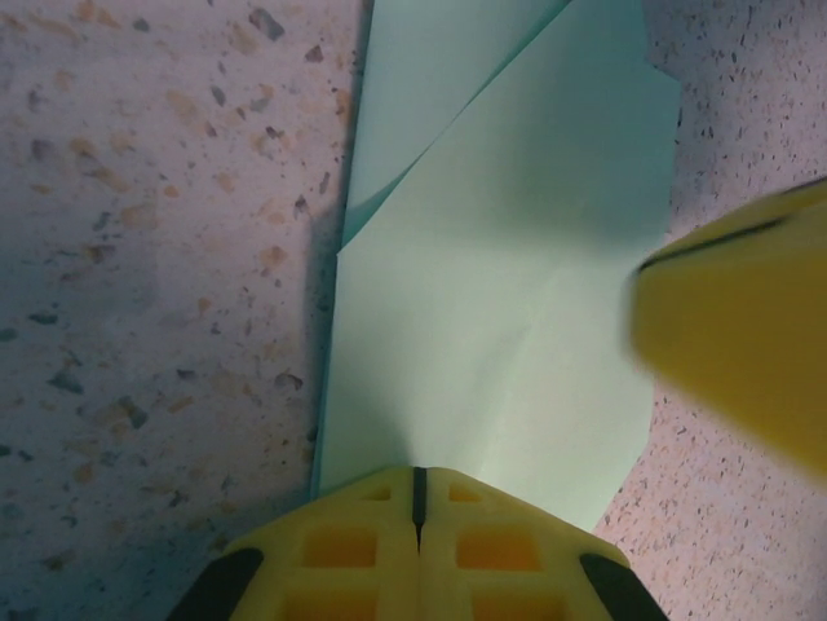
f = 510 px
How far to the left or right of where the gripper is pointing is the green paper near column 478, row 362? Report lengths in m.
0.011 m right
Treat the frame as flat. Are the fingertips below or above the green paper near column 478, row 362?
below
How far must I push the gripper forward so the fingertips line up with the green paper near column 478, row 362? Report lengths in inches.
0.7 in
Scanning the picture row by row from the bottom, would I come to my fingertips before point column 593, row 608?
no
